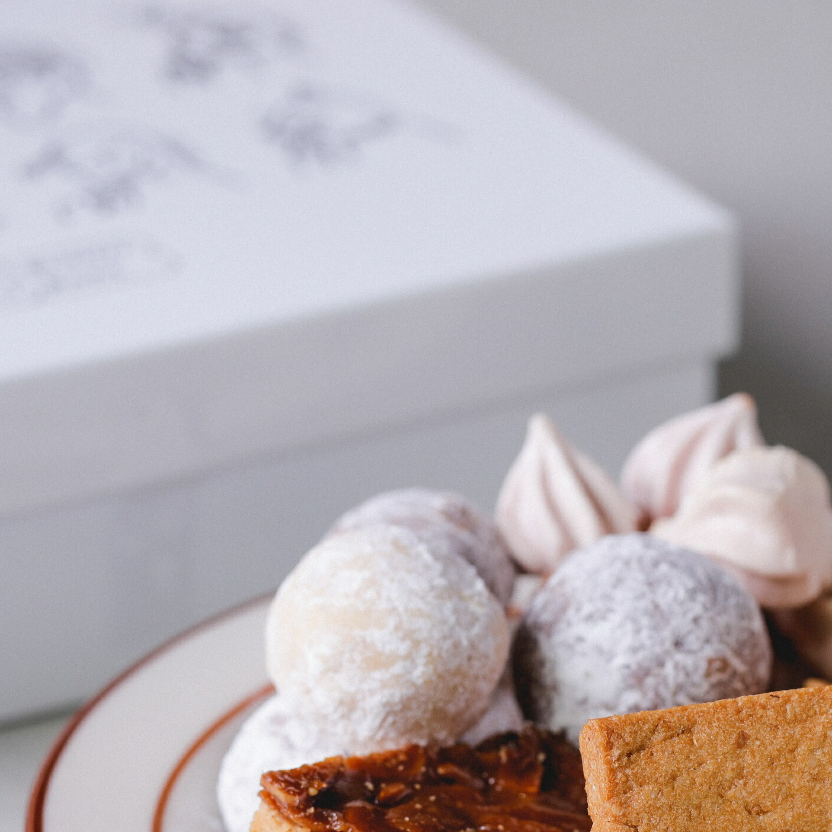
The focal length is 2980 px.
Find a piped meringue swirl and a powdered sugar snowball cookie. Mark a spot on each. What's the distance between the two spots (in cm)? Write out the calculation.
Piped meringue swirl: pixel (762, 523), depth ~ 40.3 cm
Powdered sugar snowball cookie: pixel (635, 634), depth ~ 38.4 cm
Gap across the image ~ 2.3 cm
Depth gap = 40.3 - 38.4 = 1.9 cm
Distance = sqrt(gap across the image**2 + depth gap**2) = sqrt(2.3**2 + 1.9**2) = 3.0 cm
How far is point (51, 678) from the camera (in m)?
0.454
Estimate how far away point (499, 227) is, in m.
0.474
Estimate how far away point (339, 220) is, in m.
0.479
